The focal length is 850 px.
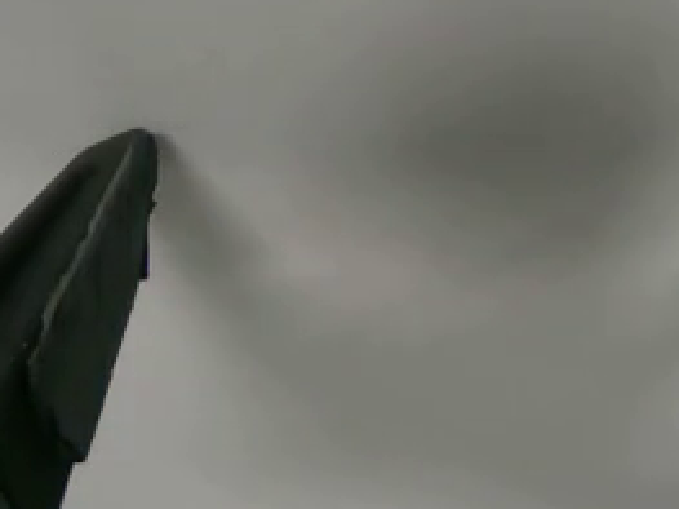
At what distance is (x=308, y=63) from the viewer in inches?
4.98

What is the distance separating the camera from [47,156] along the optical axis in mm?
137

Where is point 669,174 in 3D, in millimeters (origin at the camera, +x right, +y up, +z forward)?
(68, 17, 169)

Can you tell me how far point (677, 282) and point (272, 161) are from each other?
12.1 centimetres

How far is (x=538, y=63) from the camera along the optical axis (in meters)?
0.134

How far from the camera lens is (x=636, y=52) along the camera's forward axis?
13.6 centimetres

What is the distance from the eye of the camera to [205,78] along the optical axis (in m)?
0.127

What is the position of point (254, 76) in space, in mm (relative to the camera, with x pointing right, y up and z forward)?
(-13, 27, 127)

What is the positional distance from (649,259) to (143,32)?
0.440 ft

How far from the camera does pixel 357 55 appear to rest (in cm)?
12.7

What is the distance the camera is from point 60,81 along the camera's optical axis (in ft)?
0.407

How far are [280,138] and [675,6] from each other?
67 mm

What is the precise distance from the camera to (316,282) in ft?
0.596

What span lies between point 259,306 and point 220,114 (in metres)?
0.062

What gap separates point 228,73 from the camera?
127 mm

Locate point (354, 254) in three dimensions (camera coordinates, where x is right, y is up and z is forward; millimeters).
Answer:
(3, 0, 175)
